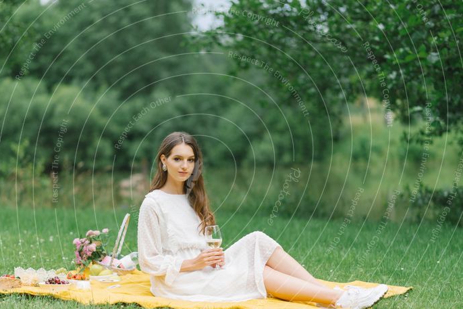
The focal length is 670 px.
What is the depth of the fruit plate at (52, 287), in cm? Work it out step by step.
Endpoints: (38, 287), (70, 287)
Physical span ≈ 32.4 cm
Span in pixels = 70 − 38 = 32 px
Distance from the camera = focal length × physical span / span in pixels = 670 × 32.4 / 32 = 678.4 cm
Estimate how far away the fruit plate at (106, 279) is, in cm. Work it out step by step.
Endpoints: (89, 279), (120, 278)
Physical span ≈ 35.3 cm
Span in pixels = √((120 − 89)² + (279 − 278)²) = 31 px
Distance from the camera = focal length × physical span / span in pixels = 670 × 35.3 / 31 = 762.9 cm
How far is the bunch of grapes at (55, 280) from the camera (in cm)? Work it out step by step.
Endpoints: (44, 282), (68, 282)
Physical span ≈ 25.1 cm
Span in pixels = 68 − 44 = 24 px
Distance from the camera = focal length × physical span / span in pixels = 670 × 25.1 / 24 = 700.7 cm
